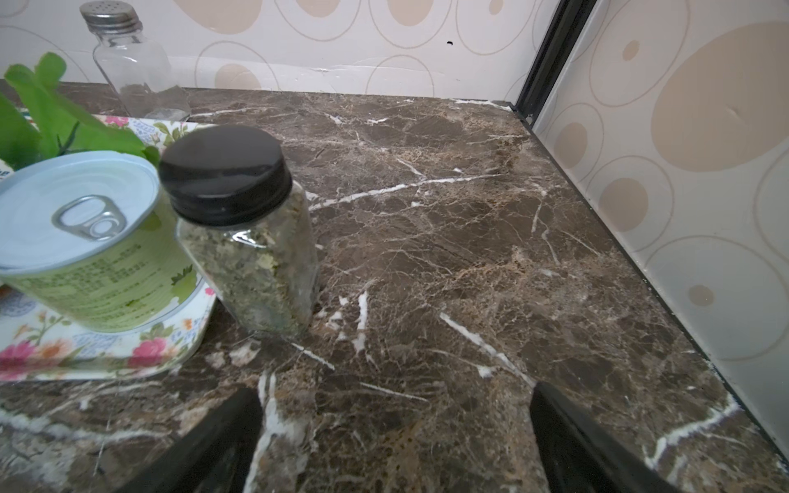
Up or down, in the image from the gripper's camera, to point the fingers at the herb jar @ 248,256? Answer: Up in the wrist-cam view.
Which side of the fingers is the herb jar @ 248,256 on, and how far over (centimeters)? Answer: Around 5.9cm left.
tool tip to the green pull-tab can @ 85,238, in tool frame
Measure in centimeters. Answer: The move is 13.7cm left, 3.6cm up and 4.6cm forward.
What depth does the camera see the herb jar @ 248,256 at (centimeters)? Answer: About 11.0cm.
